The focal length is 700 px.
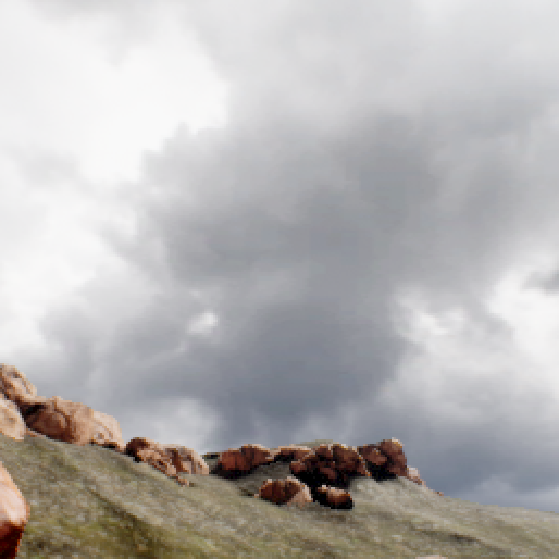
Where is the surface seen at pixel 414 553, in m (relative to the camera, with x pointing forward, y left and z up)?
(74.76, -15.00, -30.76)

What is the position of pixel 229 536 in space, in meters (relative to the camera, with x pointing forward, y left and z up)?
(69.66, 4.94, -26.60)

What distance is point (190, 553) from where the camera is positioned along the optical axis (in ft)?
195

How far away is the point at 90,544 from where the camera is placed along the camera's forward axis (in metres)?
57.3

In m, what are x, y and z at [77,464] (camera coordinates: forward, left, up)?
(79.67, 23.02, -21.83)

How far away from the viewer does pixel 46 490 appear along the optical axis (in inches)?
2694

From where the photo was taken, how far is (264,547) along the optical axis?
226 feet

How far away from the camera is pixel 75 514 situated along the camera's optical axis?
63.9 meters

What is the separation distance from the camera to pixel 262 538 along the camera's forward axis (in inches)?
2834

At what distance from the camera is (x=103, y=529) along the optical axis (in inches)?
2418

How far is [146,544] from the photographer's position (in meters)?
59.1

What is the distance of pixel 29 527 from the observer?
57559 millimetres
